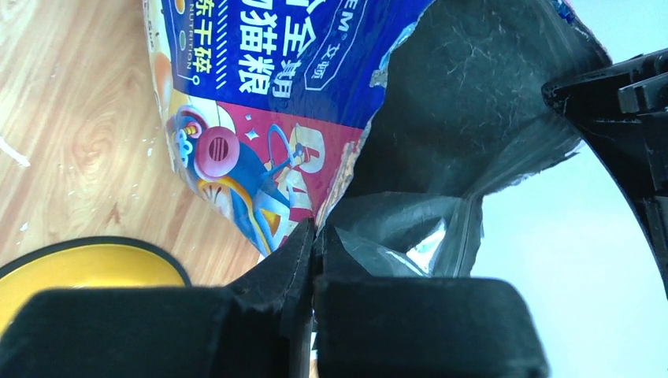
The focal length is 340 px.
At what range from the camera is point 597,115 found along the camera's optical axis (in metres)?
0.169

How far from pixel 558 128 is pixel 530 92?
0.098 ft

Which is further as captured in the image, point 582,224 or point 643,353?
point 582,224

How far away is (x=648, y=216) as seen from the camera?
14.5cm

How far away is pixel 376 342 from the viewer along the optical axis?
0.099 feet

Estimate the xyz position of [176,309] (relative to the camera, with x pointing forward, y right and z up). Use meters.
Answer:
(0.032, -0.015, -0.012)

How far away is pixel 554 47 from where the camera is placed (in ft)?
0.654

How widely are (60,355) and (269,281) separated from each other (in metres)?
0.053

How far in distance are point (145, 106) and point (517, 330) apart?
1.250 feet

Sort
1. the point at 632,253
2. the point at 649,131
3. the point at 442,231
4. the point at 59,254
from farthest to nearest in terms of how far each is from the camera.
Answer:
the point at 632,253, the point at 59,254, the point at 442,231, the point at 649,131

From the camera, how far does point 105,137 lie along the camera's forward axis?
0.325 meters

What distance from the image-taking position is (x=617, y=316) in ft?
1.486

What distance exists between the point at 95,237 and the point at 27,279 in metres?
0.062

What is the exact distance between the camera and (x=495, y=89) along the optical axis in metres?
0.225

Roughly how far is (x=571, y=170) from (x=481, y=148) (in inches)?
16.28

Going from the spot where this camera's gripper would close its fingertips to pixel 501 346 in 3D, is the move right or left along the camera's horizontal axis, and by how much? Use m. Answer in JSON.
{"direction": "right", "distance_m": 0.021}

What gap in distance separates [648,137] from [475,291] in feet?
0.530

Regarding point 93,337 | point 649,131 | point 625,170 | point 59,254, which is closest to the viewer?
point 93,337

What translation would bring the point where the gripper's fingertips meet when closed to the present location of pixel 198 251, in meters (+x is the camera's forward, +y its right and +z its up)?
(0.270, -0.158, -0.062)

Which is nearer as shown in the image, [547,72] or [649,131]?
[649,131]

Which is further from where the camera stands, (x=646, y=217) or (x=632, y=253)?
(x=632, y=253)

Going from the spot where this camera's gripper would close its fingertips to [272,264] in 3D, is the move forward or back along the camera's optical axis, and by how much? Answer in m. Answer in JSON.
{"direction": "back", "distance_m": 0.056}

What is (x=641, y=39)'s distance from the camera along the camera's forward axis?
52.0 centimetres

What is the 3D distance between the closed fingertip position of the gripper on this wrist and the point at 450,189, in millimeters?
114

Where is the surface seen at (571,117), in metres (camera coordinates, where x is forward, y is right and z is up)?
(0.189, 0.136, 0.039)

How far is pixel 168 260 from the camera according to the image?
0.394 meters

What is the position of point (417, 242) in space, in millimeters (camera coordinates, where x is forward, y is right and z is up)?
(200, 51, -33)
